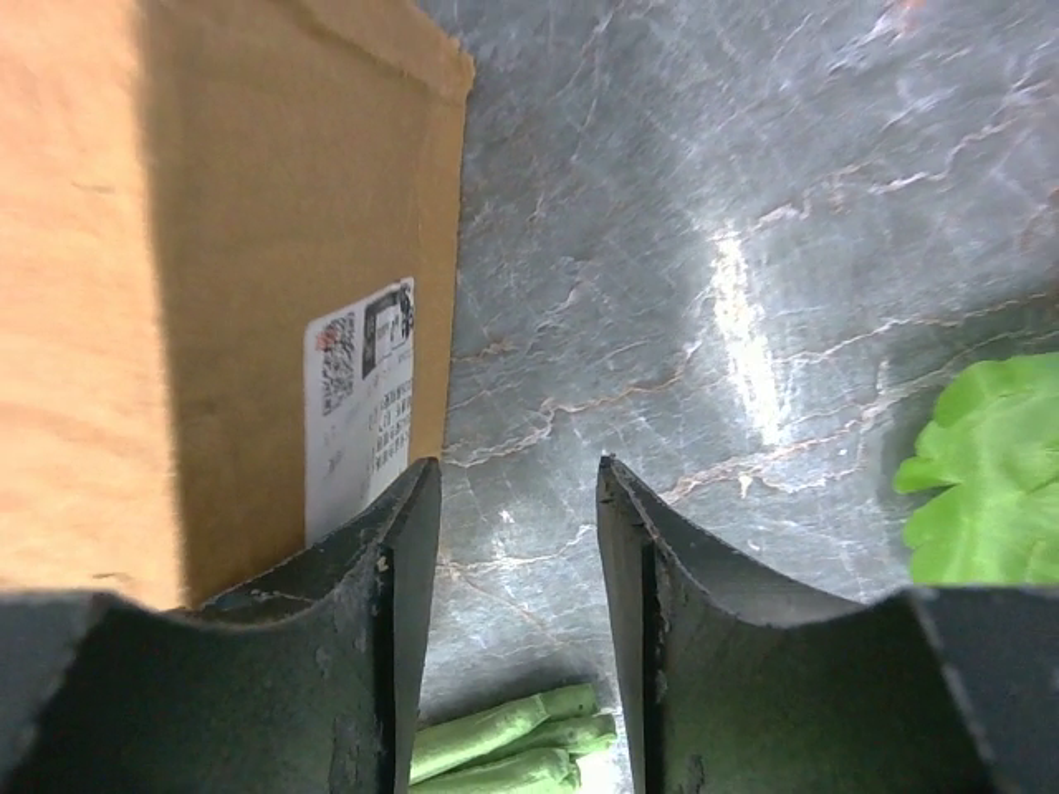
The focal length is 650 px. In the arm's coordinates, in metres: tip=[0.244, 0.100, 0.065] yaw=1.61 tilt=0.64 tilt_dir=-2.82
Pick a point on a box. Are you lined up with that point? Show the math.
Box: at (215, 248)
Going straight down, the gripper lands at: (553, 408)
Error right in the picture ≈ -0.019 m
Error up in the picture ≈ 0.055 m
Picture right, in the arm's axes = (cos(yaw), sin(yaw)) = (cos(1.61), sin(1.61)) = (-0.039, 0.999)
Picture up, in the arm's axes = (-sin(yaw), cos(yaw)) = (-0.999, -0.039)
Move = error right × picture right + error up × picture up = -0.019 × (-0.039, 0.999) + 0.055 × (-0.999, -0.039) = (-0.054, -0.021) m
Target = tip + move = (0.244, 0.100) + (-0.054, -0.021) = (0.190, 0.079) m
Distance to move = √((-0.054)² + (-0.021)²) = 0.058 m
Lined up (within 0.02 m)? 0.058 ≥ 0.02, so no
